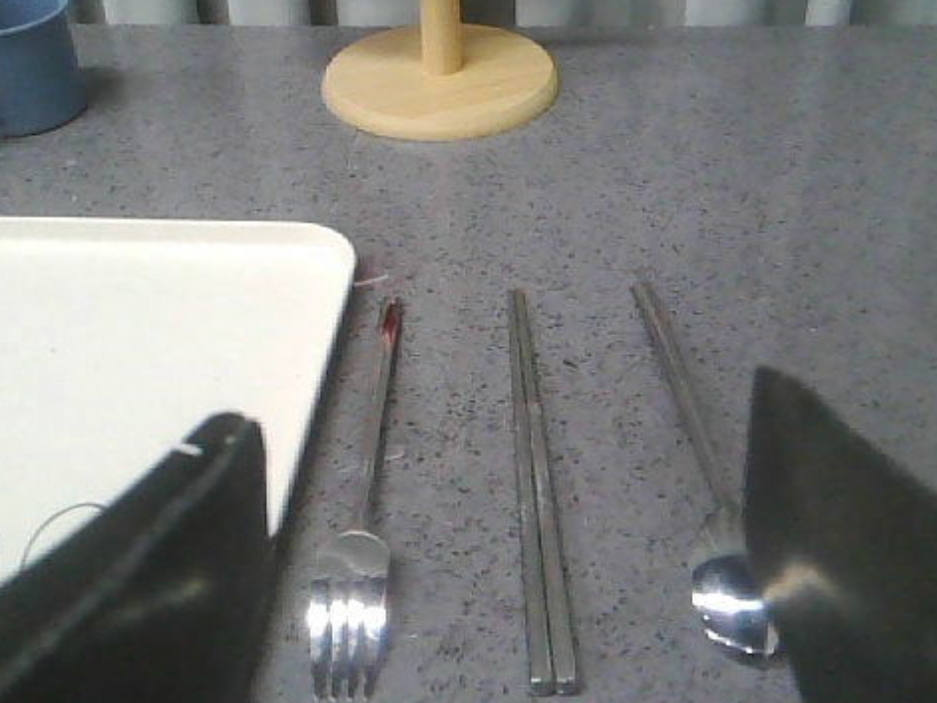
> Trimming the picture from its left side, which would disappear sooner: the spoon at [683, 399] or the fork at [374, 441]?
the fork
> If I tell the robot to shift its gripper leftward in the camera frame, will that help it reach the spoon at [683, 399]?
no
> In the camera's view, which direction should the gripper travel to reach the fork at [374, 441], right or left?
left
